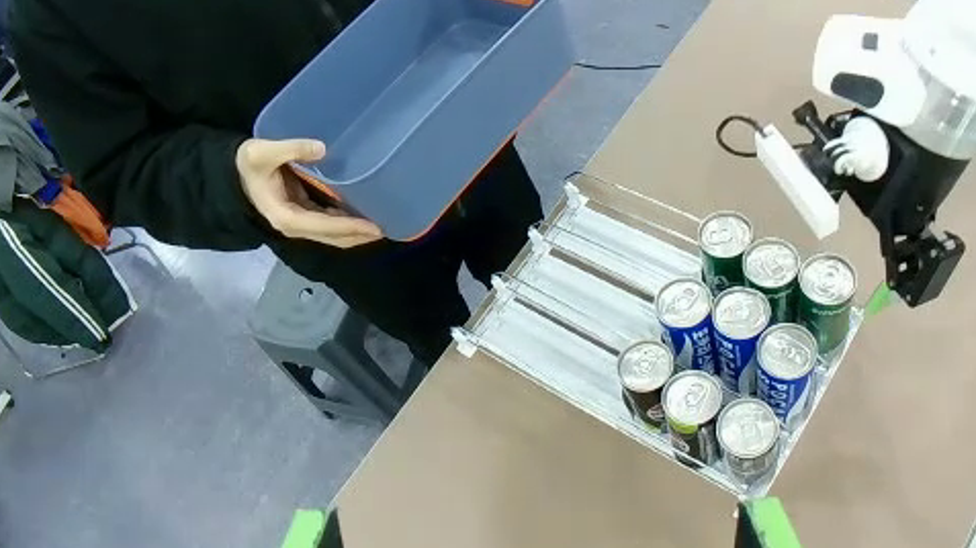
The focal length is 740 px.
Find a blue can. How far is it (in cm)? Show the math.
Pixel: (686, 301)
Opposite edges: (662, 327), (711, 325)
Apparent span = √((711 - 662)² + (327 - 325)²) = 49 px
Real span ≈ 4.3 cm
Distance = focal length × real span / apparent span = 740 × 4.3 / 49 = 64.9 cm
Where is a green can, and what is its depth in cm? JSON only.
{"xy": [827, 281], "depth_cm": 61.2}
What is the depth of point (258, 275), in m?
2.232
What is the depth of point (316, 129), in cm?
68.9
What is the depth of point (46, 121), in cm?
62.0
